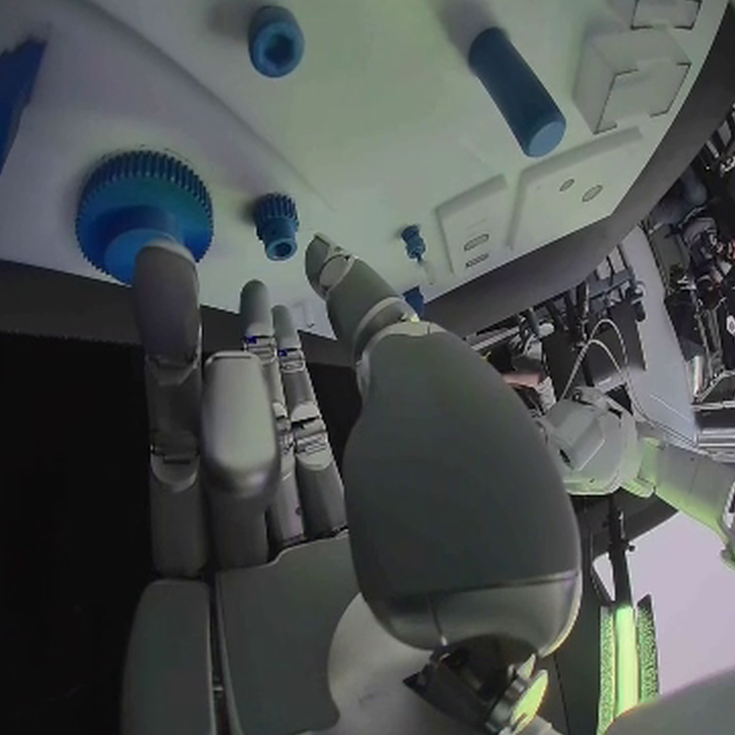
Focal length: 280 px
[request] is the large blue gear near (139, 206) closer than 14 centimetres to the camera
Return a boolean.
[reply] true
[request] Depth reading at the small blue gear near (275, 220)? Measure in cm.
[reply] 11.9 centimetres
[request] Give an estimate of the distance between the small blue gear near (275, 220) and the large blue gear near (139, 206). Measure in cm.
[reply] 6.1 centimetres
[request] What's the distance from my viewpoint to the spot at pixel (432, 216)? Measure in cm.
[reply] 18.2 centimetres
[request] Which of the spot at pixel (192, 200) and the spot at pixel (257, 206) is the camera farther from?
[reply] the spot at pixel (257, 206)
